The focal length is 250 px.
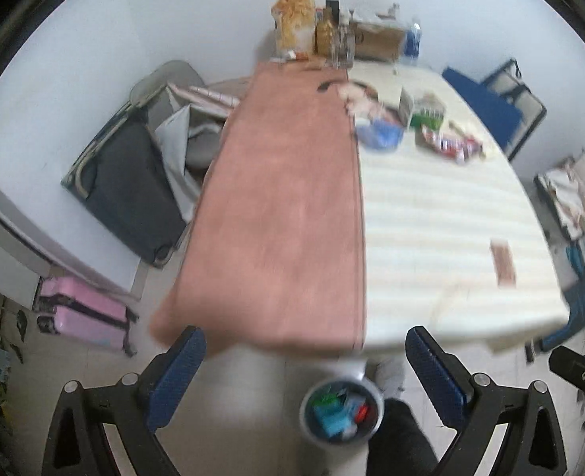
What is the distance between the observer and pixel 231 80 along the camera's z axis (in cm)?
106.7

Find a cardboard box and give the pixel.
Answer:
(377, 36)

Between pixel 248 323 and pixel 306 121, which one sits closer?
pixel 248 323

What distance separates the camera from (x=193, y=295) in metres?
0.31

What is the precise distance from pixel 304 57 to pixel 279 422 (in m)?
1.38

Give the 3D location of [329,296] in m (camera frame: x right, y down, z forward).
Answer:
(0.046, 0.071, 0.293)

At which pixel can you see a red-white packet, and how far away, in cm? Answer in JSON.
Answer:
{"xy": [449, 143], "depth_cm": 43.1}

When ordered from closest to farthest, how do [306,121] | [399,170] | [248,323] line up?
[248,323]
[399,170]
[306,121]

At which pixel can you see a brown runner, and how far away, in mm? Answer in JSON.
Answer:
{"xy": [282, 208], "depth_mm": 369}

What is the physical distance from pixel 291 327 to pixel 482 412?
24.9 cm

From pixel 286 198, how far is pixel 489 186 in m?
0.42

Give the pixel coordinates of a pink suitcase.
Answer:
(83,314)

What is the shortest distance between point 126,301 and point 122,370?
0.37 m

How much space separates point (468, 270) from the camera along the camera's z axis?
0.952 ft

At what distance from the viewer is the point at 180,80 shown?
0.94 metres

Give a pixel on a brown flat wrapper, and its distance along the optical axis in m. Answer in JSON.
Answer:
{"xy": [503, 262], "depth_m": 0.289}

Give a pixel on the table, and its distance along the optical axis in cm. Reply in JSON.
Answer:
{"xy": [440, 224], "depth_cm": 33.6}

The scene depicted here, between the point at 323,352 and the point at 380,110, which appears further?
the point at 380,110

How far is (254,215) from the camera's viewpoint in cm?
36.7

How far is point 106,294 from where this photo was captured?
3.261ft

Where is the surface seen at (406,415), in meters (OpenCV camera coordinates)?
(0.331, 0.514, 0.519)

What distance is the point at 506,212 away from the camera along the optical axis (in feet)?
1.12

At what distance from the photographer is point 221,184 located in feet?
1.35
